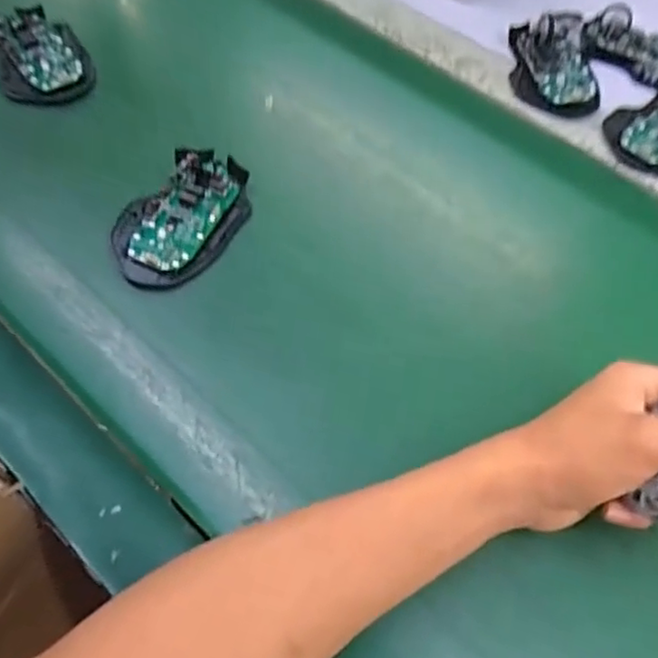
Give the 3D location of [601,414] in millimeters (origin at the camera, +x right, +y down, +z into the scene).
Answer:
(126, 40, 297)

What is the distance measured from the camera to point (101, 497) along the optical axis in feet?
1.107

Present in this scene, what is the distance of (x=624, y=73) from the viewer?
21.73 inches

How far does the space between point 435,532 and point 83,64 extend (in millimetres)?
459

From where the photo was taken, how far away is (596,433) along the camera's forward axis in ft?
0.966

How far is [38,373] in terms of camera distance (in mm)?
377

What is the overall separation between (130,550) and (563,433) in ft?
0.739

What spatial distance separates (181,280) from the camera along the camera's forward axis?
0.413 metres

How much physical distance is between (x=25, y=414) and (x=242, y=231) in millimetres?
181

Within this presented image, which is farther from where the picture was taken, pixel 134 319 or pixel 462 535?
pixel 134 319

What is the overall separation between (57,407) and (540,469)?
0.878 feet

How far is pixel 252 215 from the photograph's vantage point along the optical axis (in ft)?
1.459

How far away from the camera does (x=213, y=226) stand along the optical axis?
1.424ft

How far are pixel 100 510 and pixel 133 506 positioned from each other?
1.7cm

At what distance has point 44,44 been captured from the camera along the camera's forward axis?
0.518 metres

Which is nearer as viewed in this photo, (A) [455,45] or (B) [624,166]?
(B) [624,166]

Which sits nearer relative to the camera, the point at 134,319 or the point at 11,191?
the point at 134,319

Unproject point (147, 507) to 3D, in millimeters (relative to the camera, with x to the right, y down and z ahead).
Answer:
(-98, 96, 340)

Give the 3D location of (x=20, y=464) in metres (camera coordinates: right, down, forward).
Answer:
(-0.169, 0.074, 0.344)

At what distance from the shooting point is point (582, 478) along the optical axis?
0.297 metres

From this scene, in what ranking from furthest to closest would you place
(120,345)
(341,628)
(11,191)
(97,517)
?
(11,191) → (120,345) → (97,517) → (341,628)

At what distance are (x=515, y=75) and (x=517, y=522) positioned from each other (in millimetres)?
400

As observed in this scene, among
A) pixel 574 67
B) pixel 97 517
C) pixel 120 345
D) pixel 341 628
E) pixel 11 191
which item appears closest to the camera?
pixel 341 628
